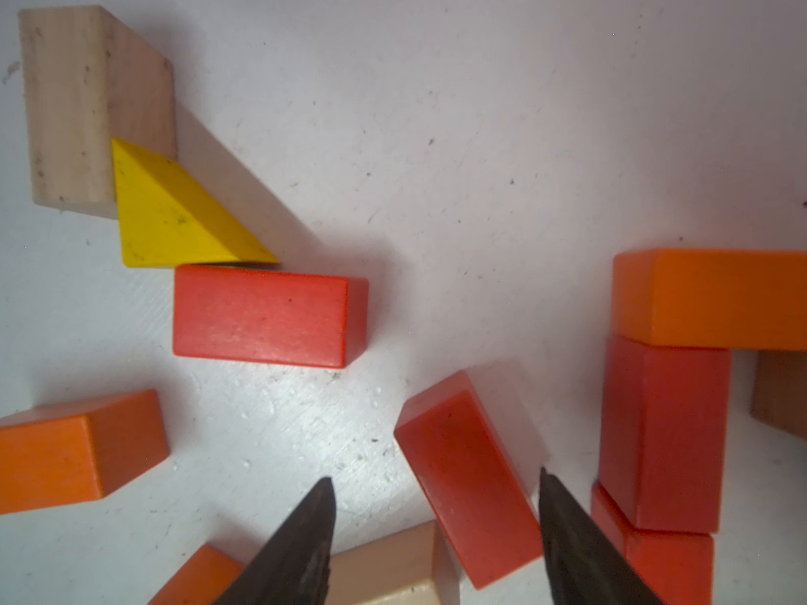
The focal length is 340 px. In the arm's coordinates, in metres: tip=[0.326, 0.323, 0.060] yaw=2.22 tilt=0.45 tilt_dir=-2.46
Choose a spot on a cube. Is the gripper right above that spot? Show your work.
Cube: at (666, 385)
Spot straight below the gripper: (445, 462)
Gap right in the image ≈ 0.072 m
Gap up in the image ≈ 0.026 m
Image right, in the arm's axes = (cos(yaw), sin(yaw)) = (cos(2.22), sin(2.22)) = (-0.605, 0.797)
Image up, in the arm's axes = (-sin(yaw), cos(yaw)) = (-0.797, -0.605)
Move = gap right * image right + gap up * image up = 0.072 * (-0.605, 0.797) + 0.026 * (-0.797, -0.605) = (-0.064, 0.042) m
New position = tip + move = (0.326, 0.323) + (-0.064, 0.042) = (0.262, 0.365) m
Length of the move = sqrt((-0.064)^2 + 0.042^2) = 0.077 m
Lined up (within 0.02 m)? 0.077 >= 0.02, so no
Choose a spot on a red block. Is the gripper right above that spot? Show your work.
Red block: at (246, 316)
Spot straight below the gripper: (445, 462)
Gap right in the image ≈ -0.067 m
Gap up in the image ≈ 0.046 m
Image right, in the arm's axes = (cos(yaw), sin(yaw)) = (cos(2.22), sin(2.22)) = (-0.605, 0.797)
Image up, in the arm's axes = (-sin(yaw), cos(yaw)) = (-0.797, -0.605)
Move = gap right * image right + gap up * image up = -0.067 * (-0.605, 0.797) + 0.046 * (-0.797, -0.605) = (0.004, -0.081) m
New position = tip + move = (0.326, 0.323) + (0.004, -0.081) = (0.330, 0.242) m
Length of the move = sqrt(0.004^2 + (-0.081)^2) = 0.081 m
Lined up (within 0.02 m)? 0.081 >= 0.02, so no
